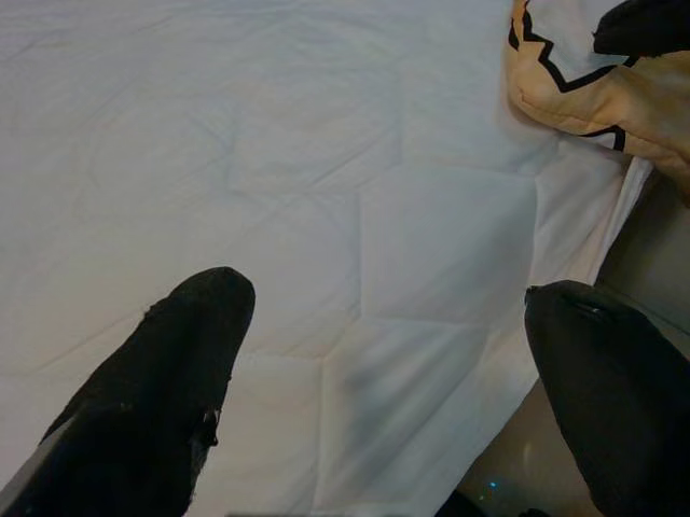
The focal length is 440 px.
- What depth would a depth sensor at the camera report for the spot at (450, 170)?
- 29.4 cm
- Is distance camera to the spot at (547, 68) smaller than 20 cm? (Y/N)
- N
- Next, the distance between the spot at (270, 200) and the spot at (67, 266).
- 14.6 cm
